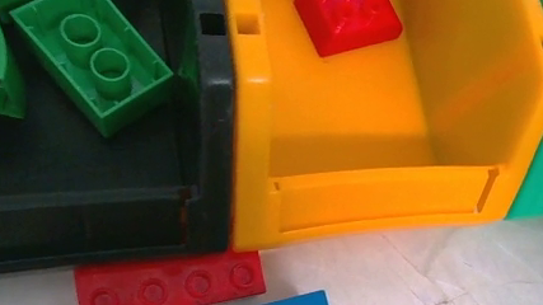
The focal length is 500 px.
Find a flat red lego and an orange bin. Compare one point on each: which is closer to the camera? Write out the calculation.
Flat red lego: at (169, 289), depth: about 17.5 cm
Orange bin: at (363, 135), depth: about 23.6 cm
Comparison: 17.5 < 23.6
Closer: flat red lego
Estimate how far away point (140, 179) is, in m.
0.20
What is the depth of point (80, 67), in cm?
18.5
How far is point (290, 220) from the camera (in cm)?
17.6
